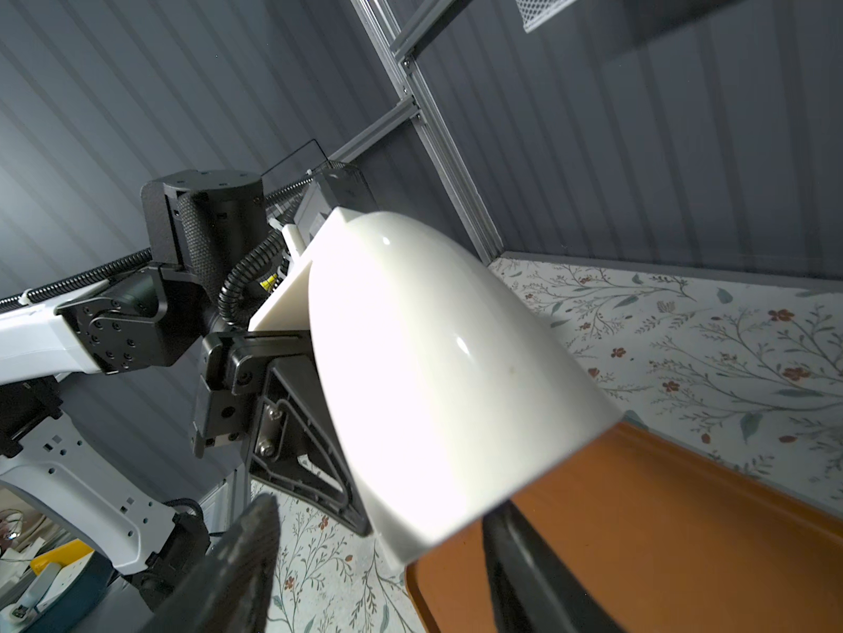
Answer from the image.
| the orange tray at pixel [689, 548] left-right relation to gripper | Right. |
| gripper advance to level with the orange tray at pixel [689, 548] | 11 cm. |
